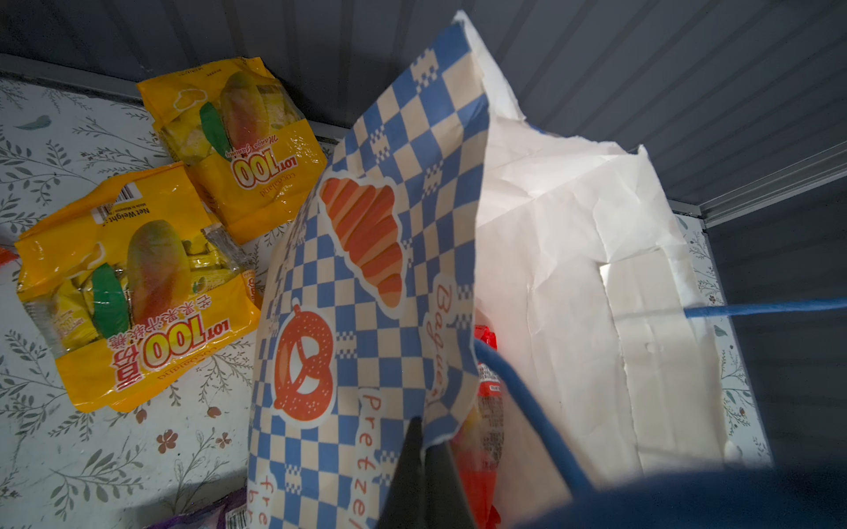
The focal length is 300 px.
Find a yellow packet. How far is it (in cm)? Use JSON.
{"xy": [128, 230], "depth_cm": 25.0}
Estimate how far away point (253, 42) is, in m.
0.33
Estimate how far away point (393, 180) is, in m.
0.13
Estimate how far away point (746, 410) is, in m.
0.48
